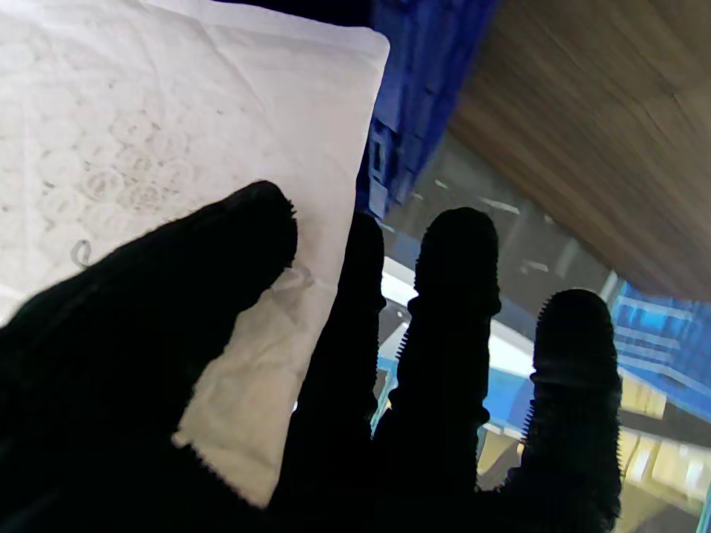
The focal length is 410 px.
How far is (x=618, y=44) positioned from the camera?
25.7 cm

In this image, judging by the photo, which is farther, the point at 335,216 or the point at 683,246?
the point at 683,246

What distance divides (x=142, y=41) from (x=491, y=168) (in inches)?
16.15

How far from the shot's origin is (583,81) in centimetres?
29.4

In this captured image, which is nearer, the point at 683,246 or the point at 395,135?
the point at 395,135

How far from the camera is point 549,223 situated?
510 mm

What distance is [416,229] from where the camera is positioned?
44.8 centimetres

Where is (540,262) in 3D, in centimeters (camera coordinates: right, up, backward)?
(22.3, 0.5, -50.5)

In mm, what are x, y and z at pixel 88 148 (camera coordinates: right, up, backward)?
(-77, 34, -112)

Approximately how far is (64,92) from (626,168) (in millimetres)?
395

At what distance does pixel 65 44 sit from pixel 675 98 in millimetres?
334

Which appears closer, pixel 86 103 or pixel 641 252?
pixel 86 103

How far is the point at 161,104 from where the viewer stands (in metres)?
0.12

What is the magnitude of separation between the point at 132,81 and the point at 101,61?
0.01m

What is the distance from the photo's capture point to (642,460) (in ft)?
1.78

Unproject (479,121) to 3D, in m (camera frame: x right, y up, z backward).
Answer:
(0.117, 0.139, -0.395)

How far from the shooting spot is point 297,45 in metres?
0.13

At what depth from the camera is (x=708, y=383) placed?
22.59 inches

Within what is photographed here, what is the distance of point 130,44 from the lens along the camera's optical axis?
11.9 cm

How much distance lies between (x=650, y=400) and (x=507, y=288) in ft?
0.87

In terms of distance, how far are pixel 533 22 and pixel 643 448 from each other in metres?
0.55

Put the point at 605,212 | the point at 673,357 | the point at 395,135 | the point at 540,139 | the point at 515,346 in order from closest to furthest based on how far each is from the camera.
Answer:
1. the point at 395,135
2. the point at 540,139
3. the point at 605,212
4. the point at 515,346
5. the point at 673,357

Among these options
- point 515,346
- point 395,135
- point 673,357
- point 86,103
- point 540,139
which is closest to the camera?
point 86,103
